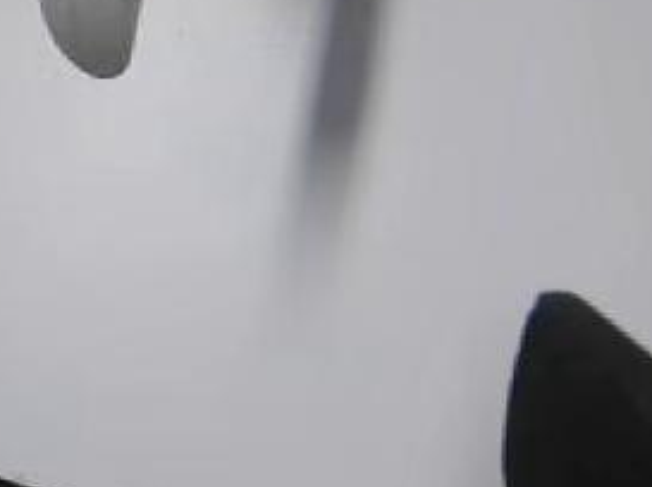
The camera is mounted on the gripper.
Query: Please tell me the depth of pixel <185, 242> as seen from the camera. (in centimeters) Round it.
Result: 36 cm
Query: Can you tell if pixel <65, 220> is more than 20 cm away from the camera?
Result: yes
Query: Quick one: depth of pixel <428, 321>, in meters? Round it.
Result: 0.36 m
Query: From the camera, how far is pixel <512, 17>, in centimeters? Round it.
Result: 35 cm
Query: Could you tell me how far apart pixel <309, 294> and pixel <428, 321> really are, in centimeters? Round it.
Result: 4 cm
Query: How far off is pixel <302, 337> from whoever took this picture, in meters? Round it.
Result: 0.36 m
